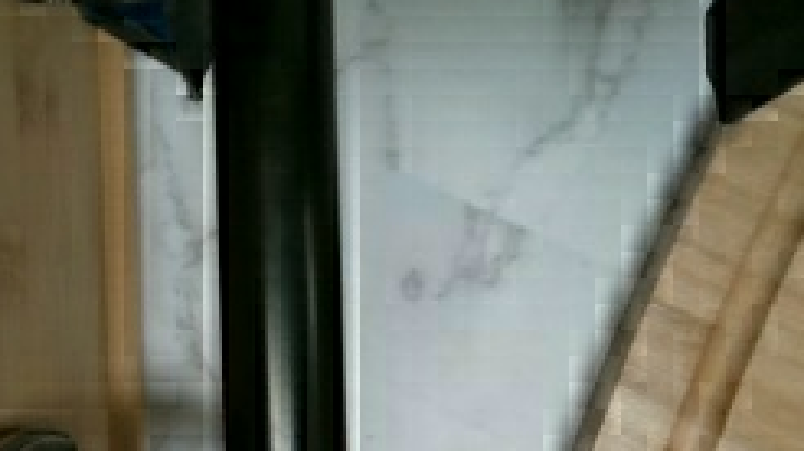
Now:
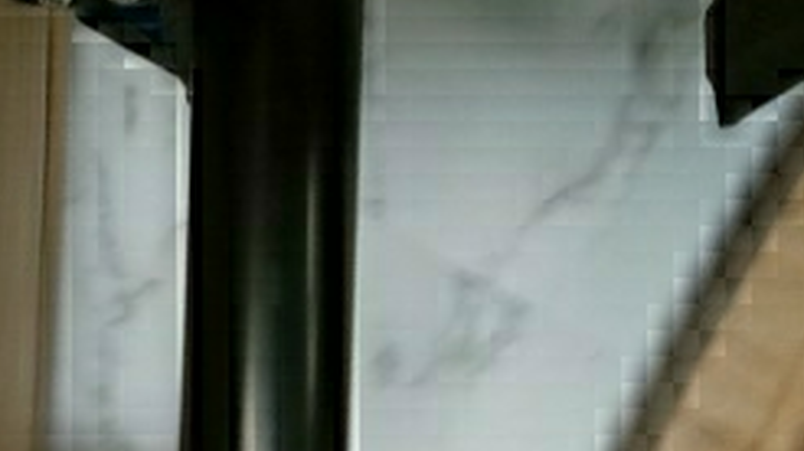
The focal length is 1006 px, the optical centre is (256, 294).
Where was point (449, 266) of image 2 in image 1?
[458, 201]
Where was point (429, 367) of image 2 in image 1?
[447, 285]
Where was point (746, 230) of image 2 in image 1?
[698, 153]
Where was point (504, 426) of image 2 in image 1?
[512, 328]
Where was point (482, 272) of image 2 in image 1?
[485, 204]
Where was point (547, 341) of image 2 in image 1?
[542, 256]
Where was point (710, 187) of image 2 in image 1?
[668, 121]
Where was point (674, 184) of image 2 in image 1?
[638, 120]
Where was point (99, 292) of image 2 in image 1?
[172, 244]
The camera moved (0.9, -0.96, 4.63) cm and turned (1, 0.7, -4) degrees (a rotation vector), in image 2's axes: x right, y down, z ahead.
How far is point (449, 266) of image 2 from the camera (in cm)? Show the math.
Same point in image 1: (458, 201)
Lens distortion: small
Without the rotation = (458, 201) rotated by (-1, -0.7, 4) degrees = (450, 233)
Shift in y = 233 − 266 = -33 px
Pixels from centre = 233 − 294 = -61 px
Depth = (focal length × move down − pixels from centre × move ahead) ÷ shift = (1006 × (-0.96) − (-61) × 4.63) ÷ (-33) = (-965.76 − (-282.43)) ÷ (-33) = -683.33 ÷ (-33) = 20.7 cm
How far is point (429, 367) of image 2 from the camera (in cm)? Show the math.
Same point in image 1: (447, 285)
Lens distortion: small
Without the rotation = (447, 285) rotated by (-1, -0.7, 4) degrees = (434, 315)
Shift in y = 315 − 367 = -52 px
Pixels from centre = 315 − 294 = 21 px
Depth = (focal length × move down − pixels from centre × move ahead) ÷ shift = (1006 × (-0.96) − 21 × 4.63) ÷ (-52) = (-965.76 − 97.23) ÷ (-52) = -1062.99 ÷ (-52) = 20.4 cm
